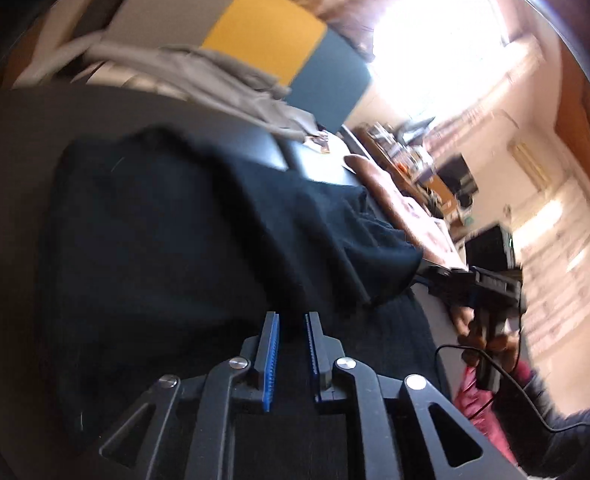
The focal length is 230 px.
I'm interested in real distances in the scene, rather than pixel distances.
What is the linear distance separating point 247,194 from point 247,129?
0.227m

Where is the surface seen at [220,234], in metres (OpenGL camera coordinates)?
(-0.057, 0.004, -0.171)

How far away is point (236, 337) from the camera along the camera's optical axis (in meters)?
0.129

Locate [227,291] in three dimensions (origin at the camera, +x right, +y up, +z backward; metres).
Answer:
(-0.044, -0.033, -0.143)

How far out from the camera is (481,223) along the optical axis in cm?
238.0

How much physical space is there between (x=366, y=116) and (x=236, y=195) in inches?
57.23

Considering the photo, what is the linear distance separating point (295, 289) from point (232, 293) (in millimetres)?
43

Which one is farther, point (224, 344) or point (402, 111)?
point (402, 111)

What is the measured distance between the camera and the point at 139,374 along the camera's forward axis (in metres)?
0.083

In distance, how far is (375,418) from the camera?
0.047m

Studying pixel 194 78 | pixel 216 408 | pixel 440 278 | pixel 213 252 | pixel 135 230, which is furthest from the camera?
pixel 194 78

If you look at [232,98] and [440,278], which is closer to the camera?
[440,278]

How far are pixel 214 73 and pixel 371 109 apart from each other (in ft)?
3.622

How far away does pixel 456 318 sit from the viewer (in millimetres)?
401

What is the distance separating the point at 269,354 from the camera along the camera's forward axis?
81 mm

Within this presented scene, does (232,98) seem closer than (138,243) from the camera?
No

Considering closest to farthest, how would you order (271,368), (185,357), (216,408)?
(216,408), (271,368), (185,357)

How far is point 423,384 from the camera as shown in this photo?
0.059 m

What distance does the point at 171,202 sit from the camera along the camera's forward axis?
16.0 cm

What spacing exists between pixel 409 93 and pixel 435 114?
1.280 feet

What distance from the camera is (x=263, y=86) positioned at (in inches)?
24.55

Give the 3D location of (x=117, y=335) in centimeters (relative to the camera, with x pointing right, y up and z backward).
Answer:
(-9.3, -4.8, -8.6)

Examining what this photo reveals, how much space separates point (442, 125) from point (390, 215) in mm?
1545
